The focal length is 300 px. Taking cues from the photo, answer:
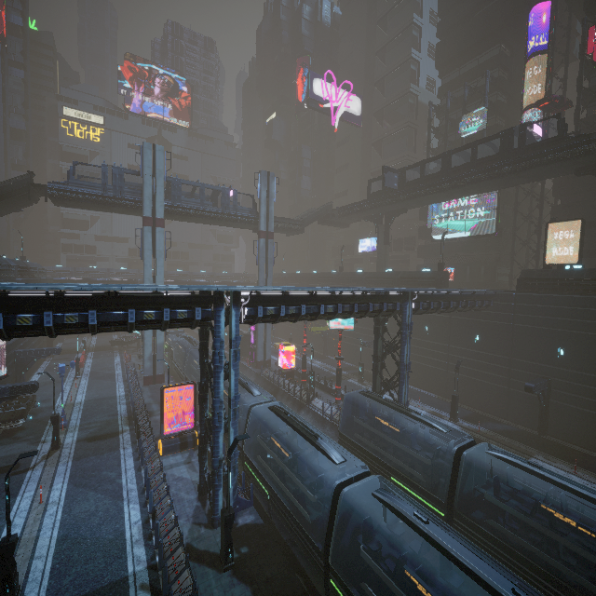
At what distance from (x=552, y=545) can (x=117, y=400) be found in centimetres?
3379

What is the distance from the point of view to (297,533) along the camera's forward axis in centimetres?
1302

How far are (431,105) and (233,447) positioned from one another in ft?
171

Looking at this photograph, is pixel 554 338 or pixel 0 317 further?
pixel 554 338

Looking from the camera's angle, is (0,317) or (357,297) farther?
(357,297)

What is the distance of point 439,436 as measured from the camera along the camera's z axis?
23188mm

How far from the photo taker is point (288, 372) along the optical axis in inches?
1462

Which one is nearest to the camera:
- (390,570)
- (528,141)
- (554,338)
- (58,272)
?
(390,570)

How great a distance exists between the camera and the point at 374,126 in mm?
61312

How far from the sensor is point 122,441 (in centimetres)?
2261

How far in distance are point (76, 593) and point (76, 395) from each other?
2420cm

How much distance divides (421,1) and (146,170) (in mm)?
60627

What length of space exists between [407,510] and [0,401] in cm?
2575

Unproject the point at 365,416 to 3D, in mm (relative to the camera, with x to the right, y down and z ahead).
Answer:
(4535, 7975, 20016)

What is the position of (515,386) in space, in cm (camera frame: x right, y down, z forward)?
(1985, 803, 2720)

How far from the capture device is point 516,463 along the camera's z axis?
1272 centimetres

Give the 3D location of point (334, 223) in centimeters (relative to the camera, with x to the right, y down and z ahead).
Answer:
(655, -1335, 5306)

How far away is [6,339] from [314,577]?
49.1ft

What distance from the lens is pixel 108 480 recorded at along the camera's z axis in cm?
1834

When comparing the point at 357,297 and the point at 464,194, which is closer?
the point at 357,297

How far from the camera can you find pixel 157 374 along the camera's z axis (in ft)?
114

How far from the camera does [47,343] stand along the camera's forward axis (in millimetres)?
44406

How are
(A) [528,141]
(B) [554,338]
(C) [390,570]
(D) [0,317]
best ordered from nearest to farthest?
(C) [390,570]
(D) [0,317]
(B) [554,338]
(A) [528,141]
